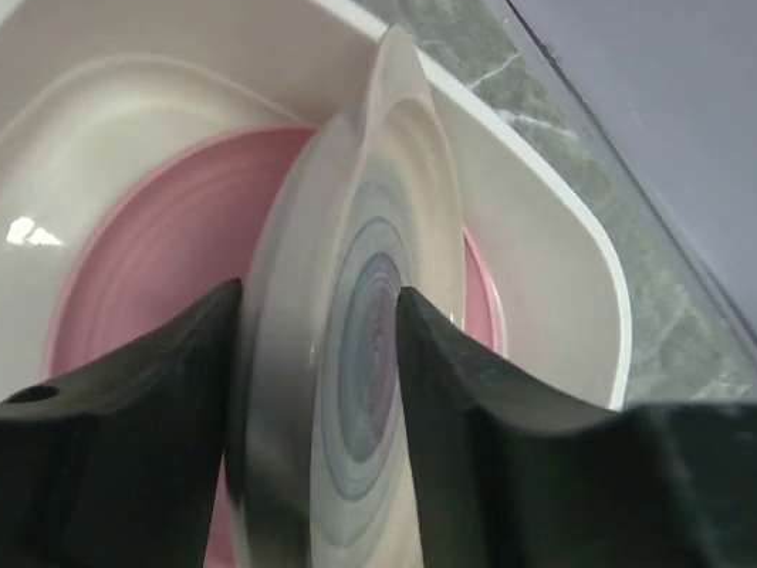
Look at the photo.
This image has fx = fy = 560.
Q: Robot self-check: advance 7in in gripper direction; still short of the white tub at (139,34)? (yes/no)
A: no
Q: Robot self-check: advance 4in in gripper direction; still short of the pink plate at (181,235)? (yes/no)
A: no
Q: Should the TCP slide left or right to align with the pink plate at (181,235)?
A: left
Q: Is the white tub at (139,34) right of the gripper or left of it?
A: left
